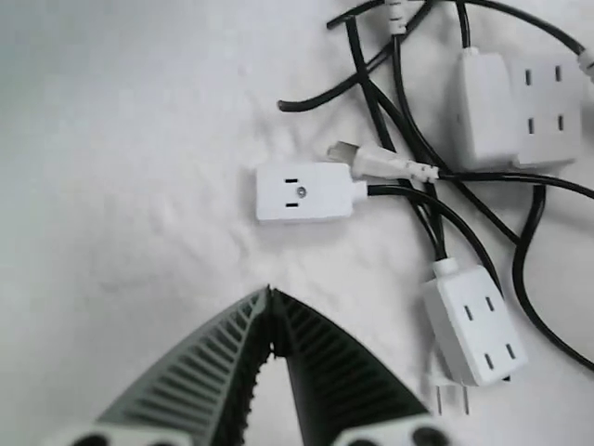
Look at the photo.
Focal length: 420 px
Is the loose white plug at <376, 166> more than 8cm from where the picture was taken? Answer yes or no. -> yes
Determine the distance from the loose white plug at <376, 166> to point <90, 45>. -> 20.3cm
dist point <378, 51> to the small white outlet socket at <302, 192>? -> 8.7cm
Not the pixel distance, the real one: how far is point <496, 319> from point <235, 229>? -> 13.9cm
